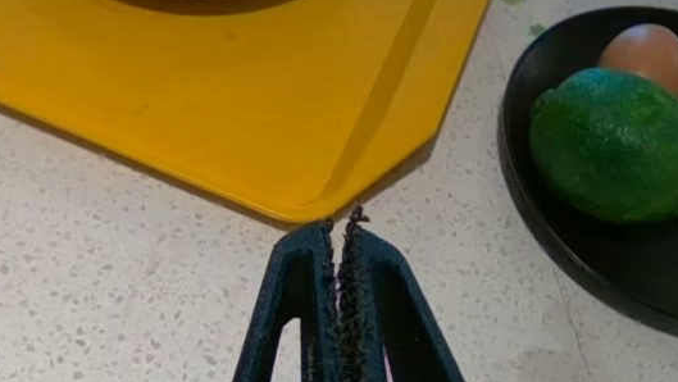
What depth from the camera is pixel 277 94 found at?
42.7cm

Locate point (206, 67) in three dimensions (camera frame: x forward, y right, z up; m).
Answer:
(0.427, -0.069, 0.063)

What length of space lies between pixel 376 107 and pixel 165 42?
114mm

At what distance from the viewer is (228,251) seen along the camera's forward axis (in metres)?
0.372

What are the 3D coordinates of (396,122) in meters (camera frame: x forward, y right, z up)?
(0.398, 0.025, 0.031)

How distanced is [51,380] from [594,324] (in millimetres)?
246

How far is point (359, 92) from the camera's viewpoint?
0.437 m

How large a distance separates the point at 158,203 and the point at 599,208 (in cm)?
20.3

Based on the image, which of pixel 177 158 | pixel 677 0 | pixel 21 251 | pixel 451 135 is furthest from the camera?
pixel 677 0

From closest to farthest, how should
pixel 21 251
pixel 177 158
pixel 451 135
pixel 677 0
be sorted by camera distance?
1. pixel 21 251
2. pixel 177 158
3. pixel 451 135
4. pixel 677 0

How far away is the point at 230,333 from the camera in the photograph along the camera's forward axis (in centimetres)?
35.0

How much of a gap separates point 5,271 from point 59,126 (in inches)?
2.94

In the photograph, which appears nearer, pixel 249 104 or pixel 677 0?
pixel 249 104

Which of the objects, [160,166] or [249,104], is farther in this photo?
[249,104]

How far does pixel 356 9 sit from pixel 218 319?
20.4cm

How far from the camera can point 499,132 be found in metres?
0.440

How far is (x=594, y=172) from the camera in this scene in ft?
1.257

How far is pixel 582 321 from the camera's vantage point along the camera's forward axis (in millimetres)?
391

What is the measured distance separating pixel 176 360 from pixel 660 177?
0.226 meters

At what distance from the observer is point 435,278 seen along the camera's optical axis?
387 millimetres

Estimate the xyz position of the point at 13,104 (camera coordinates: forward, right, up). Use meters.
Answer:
(0.379, -0.154, 0.041)

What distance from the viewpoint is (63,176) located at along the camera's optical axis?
376mm

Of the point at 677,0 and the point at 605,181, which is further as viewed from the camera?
the point at 677,0
